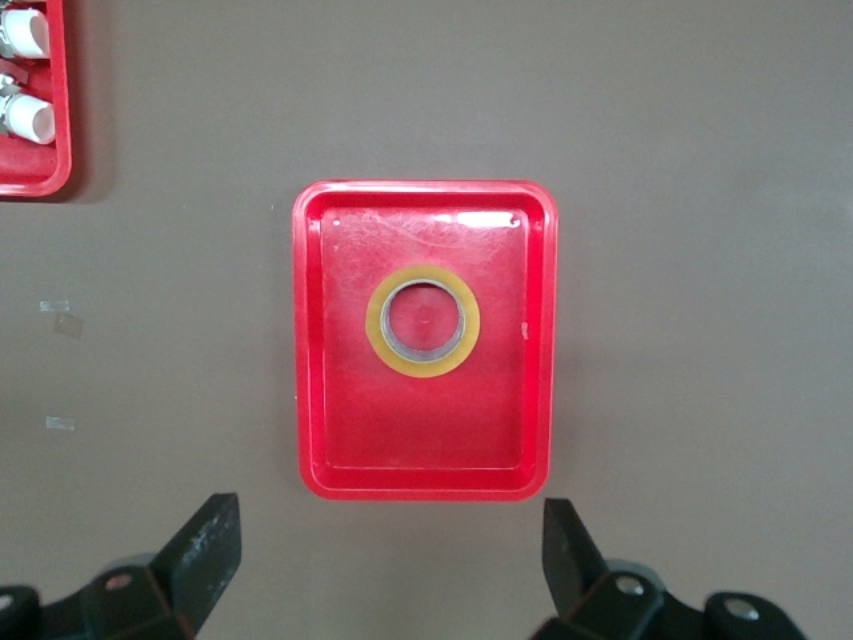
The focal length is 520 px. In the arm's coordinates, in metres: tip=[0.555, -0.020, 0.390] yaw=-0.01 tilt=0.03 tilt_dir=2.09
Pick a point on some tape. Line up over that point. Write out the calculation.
Tape: at (416, 363)
Going straight down, the gripper lands at: (421, 344)
Gap right in the image ≈ -0.004 m
Gap up in the image ≈ -0.012 m
Image right, in the arm's axes = (cos(yaw), sin(yaw)) = (cos(-0.01), sin(-0.01)) = (1.000, -0.010)
Image up, in the arm's axes = (-sin(yaw), cos(yaw)) = (0.010, 1.000)
Move = gap right · image right + gap up · image up = -0.004 · (1.000, -0.010) + (-0.012) · (0.010, 1.000) = (-0.004, -0.012) m
Target = tip + move = (0.555, -0.020) + (-0.004, -0.012) = (0.551, -0.032) m
Length of the move = √((-0.004)² + (-0.012)²) = 0.013 m
Already lined up (within 0.02 m)? 0.013 < 0.02, so yes
